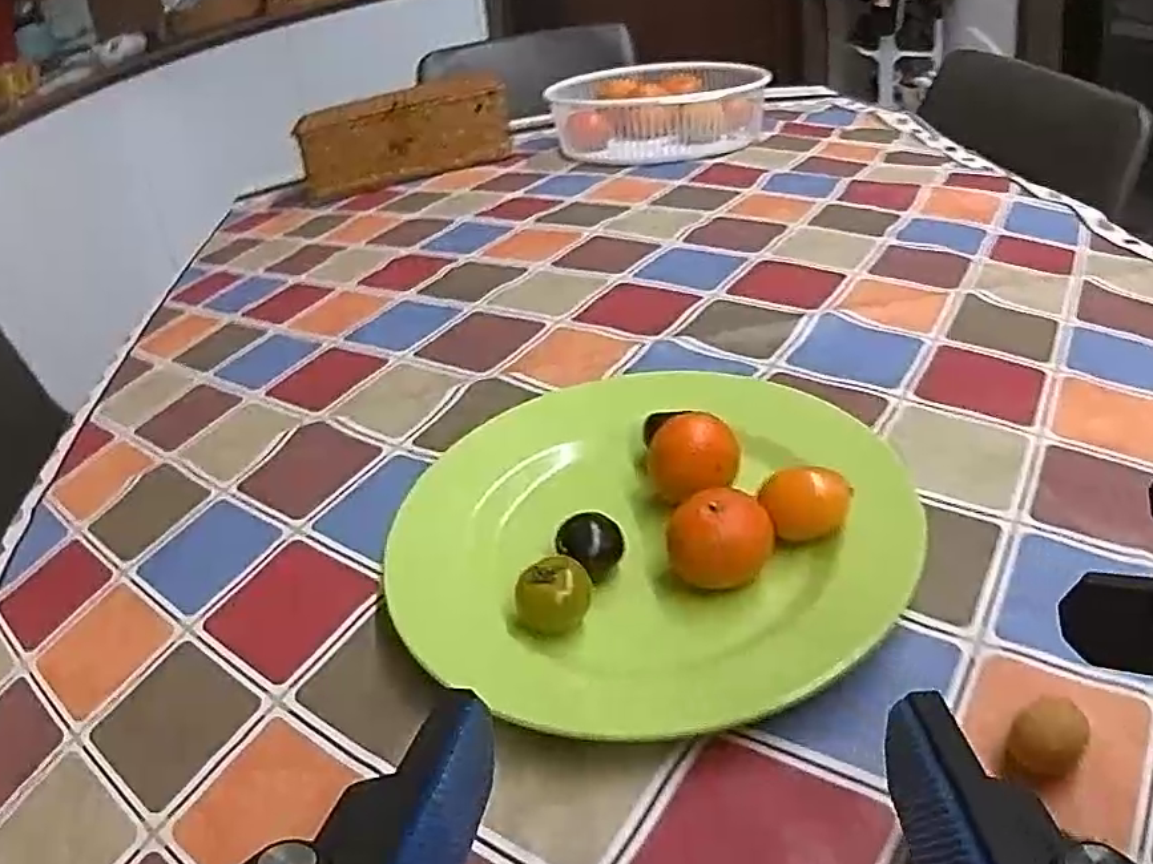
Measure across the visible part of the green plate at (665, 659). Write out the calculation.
Real size ≈ 21.5 cm
Edges: (384, 556), (923, 556)
Size in the image = 923 - 384 = 539 px
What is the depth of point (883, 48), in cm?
192.5
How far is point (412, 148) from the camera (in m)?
0.849
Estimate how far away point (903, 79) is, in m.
1.999
